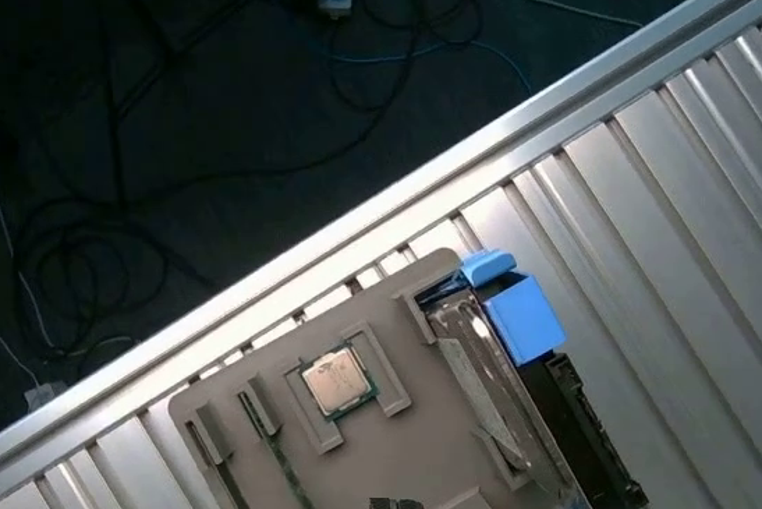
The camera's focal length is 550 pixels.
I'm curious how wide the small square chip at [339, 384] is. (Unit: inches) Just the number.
1.4

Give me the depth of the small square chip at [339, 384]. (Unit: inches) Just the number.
13.1

